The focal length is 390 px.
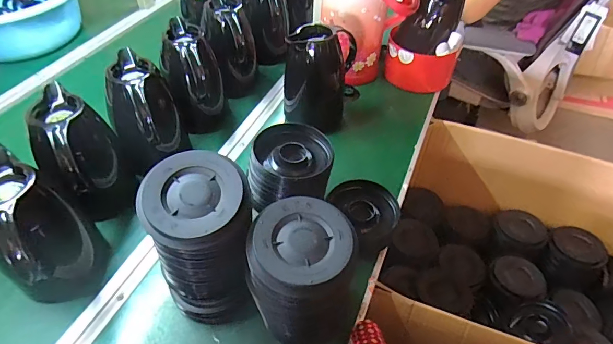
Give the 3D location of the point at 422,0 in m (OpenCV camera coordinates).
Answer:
(0.267, -0.396, 0.901)

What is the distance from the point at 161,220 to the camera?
413 mm

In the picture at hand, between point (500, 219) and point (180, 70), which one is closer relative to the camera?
point (180, 70)

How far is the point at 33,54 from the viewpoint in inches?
42.36

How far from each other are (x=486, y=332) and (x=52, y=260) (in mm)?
641

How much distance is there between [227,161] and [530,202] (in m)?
0.897

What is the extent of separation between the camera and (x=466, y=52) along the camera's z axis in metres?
1.366

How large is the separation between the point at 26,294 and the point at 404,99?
85.3 cm

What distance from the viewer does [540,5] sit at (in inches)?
50.00

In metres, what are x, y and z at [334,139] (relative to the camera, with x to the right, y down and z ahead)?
(0.061, -0.070, 0.850)

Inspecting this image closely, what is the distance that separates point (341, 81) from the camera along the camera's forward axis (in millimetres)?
801

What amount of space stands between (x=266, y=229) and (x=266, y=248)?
0.024 metres

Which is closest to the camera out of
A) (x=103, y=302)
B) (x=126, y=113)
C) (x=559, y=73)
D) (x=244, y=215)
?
(x=244, y=215)

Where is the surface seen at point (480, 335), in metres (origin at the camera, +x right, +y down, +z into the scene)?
(0.267, 0.253, 0.600)

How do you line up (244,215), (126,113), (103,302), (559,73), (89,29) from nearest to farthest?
(244,215) < (103,302) < (126,113) < (89,29) < (559,73)

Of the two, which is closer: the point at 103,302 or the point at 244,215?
the point at 244,215

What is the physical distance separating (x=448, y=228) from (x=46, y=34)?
1223 mm

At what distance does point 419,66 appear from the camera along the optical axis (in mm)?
921

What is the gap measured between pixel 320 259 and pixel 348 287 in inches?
8.11

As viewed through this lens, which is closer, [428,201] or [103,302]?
[103,302]

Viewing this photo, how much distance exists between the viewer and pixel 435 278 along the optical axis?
88.5 centimetres

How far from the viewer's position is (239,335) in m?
0.553

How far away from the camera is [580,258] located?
0.951 m
